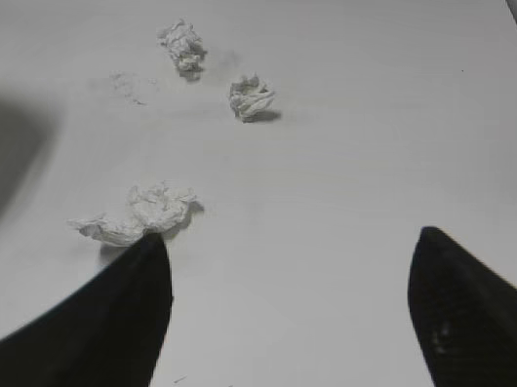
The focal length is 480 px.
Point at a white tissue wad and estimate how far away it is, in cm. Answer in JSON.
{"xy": [156, 209], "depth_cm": 36.6}
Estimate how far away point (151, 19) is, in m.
0.513
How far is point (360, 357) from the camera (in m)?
0.308
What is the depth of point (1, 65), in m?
0.450
